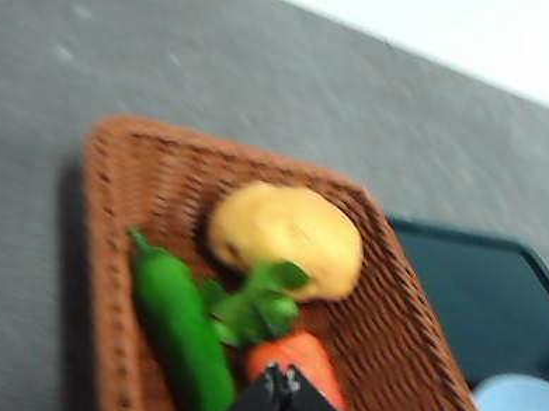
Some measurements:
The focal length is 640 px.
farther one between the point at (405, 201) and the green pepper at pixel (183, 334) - The point at (405, 201).
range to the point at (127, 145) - 346 mm.
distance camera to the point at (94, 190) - 300 mm.
